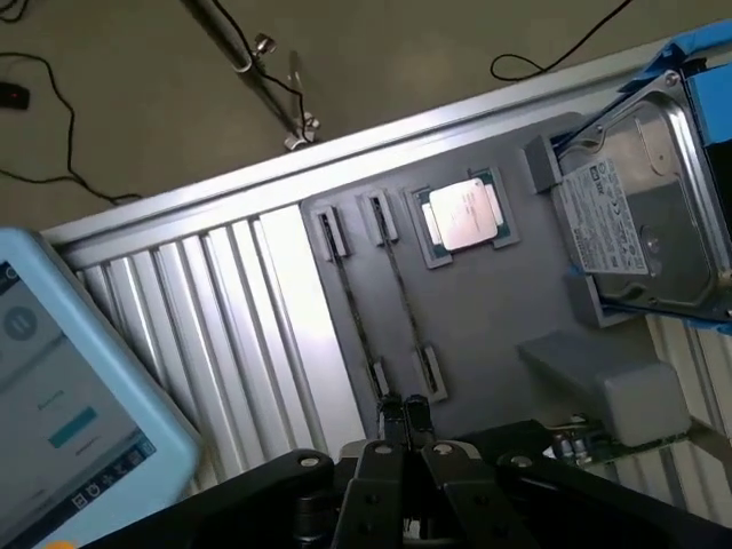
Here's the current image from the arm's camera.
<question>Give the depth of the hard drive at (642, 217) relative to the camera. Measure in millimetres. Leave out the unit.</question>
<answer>203</answer>
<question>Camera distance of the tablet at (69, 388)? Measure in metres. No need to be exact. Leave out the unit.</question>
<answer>0.30</answer>
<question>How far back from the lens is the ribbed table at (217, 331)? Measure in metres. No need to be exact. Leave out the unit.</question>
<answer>0.33</answer>
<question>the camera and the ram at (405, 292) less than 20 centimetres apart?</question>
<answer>nope</answer>
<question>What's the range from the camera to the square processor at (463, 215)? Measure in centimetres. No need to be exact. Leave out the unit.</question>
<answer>30</answer>
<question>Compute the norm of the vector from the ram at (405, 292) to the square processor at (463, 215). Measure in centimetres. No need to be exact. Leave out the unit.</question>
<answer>7</answer>
